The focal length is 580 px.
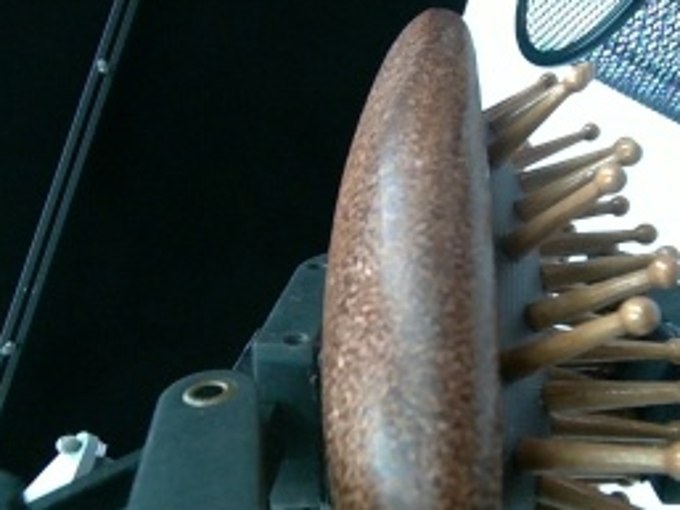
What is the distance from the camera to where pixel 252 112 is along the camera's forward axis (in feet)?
4.20

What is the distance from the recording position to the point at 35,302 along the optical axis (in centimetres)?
113.1

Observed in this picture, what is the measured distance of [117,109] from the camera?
46.43 inches

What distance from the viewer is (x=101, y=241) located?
118.2 centimetres

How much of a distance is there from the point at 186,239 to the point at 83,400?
36.4cm

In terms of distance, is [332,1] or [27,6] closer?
[27,6]

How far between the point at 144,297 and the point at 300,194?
1.276ft

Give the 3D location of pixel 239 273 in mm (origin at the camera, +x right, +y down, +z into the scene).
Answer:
(-210, 40, 1283)

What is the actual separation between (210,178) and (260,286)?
0.25 metres

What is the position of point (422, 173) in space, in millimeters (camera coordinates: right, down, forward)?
(9, -9, 64)

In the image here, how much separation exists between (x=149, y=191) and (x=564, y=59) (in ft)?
3.69

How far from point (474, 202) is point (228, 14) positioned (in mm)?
1312

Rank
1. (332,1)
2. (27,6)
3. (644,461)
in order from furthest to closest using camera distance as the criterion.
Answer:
(332,1) → (27,6) → (644,461)

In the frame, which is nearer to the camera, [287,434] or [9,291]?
[287,434]

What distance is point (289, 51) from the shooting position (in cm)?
130.3

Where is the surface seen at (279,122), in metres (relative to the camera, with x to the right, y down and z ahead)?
(-0.129, -0.291, 1.301)

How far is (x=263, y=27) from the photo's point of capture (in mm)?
1279

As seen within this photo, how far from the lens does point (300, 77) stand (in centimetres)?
131.6

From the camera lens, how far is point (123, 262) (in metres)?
1.20

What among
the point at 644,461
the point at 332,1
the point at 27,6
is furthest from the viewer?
the point at 332,1

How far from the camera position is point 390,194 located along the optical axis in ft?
0.21

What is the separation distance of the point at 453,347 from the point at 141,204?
1.22 m

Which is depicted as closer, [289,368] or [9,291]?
[289,368]
